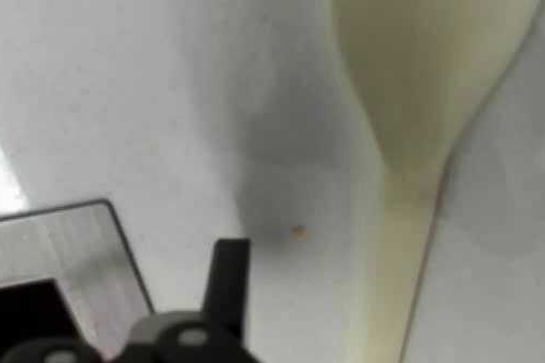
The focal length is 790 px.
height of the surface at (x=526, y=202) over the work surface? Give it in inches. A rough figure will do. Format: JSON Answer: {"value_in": 0}
